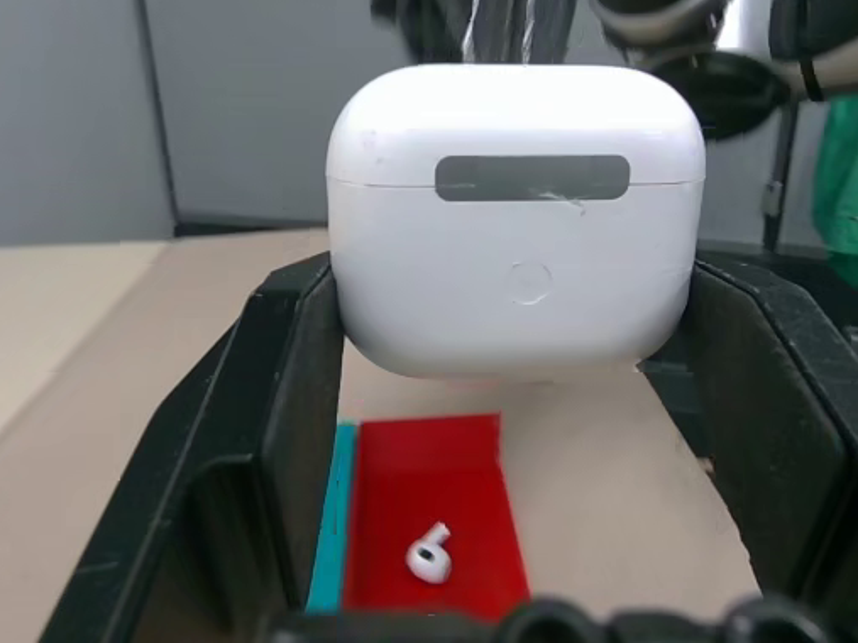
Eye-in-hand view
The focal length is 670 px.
Side to side, the width of the white case is about 48 millimetres.
The range from the camera to the white case is 85 millimetres.
